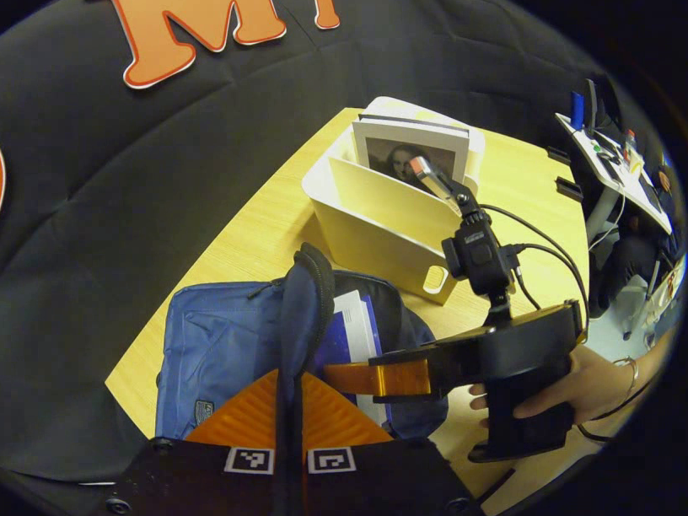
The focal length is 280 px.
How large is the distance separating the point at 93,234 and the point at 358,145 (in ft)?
1.378

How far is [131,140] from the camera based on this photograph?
0.823 ft

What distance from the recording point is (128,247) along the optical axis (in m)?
0.326

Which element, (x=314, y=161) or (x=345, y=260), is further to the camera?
(x=314, y=161)

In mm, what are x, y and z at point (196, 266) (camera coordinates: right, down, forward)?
(-302, 20, 498)

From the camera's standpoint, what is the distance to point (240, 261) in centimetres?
50.5

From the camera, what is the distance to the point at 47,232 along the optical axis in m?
0.184

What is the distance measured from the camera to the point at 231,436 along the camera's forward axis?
70 millimetres

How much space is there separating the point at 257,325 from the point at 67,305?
1.028ft

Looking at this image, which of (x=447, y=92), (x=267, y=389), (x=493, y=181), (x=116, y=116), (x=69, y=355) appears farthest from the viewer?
(x=447, y=92)

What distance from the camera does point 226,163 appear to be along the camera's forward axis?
0.454m

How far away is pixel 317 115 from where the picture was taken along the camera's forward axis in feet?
2.198

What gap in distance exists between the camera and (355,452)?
65mm

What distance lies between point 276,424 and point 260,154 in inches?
22.89

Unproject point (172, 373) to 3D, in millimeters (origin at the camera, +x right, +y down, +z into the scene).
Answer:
(-225, 184, 281)

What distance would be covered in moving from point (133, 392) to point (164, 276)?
0.940 feet

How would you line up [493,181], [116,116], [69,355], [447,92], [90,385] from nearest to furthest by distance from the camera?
[116,116], [69,355], [90,385], [493,181], [447,92]

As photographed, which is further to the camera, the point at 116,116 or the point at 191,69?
the point at 191,69

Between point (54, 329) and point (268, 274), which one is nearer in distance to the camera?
point (54, 329)

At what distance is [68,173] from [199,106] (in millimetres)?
242

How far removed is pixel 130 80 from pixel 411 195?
43.1 centimetres

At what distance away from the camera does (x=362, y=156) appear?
15.31 inches

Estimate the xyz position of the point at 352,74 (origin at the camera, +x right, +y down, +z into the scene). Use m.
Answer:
(0.076, -0.703, 0.725)
